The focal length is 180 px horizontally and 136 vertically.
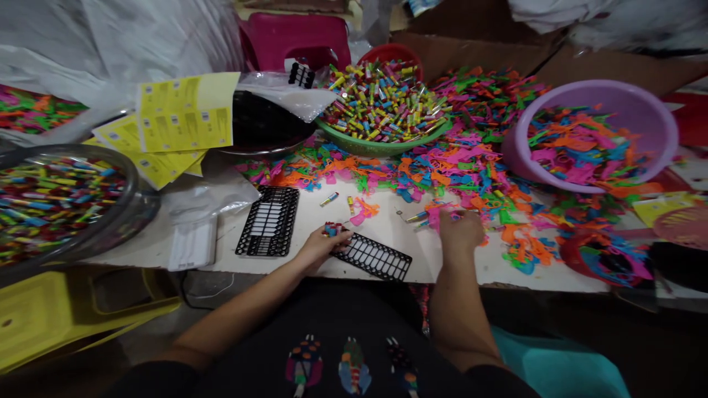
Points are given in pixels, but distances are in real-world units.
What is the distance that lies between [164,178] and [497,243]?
825 millimetres

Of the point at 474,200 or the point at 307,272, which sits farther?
the point at 474,200

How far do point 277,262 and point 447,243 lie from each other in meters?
0.34

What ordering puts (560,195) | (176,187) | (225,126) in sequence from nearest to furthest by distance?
(225,126), (176,187), (560,195)

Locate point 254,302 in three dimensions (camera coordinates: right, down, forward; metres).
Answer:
(-0.135, 0.201, 0.257)

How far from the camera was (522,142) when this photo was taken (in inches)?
15.81

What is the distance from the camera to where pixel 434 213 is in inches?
16.50

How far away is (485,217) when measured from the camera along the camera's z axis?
0.45m

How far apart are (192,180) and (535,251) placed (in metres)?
0.89

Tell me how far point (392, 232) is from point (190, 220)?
1.475 feet

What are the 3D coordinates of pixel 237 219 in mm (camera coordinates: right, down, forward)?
(-254, 64, 407)

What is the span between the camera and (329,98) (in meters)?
0.36

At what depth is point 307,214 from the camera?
433 mm

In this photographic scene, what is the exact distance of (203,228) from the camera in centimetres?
36.7

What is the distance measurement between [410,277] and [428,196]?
268 millimetres

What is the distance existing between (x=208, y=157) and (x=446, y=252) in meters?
0.64

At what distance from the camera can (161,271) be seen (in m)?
0.86

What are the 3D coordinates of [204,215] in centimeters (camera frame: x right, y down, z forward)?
(-30.8, 4.5, 38.1)

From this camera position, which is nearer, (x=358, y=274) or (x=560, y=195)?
(x=358, y=274)

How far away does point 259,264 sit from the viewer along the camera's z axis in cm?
36.5

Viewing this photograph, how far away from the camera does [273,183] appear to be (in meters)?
0.45

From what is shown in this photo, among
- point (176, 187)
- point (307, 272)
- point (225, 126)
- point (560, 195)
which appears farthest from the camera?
point (560, 195)

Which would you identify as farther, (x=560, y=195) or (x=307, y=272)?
(x=560, y=195)
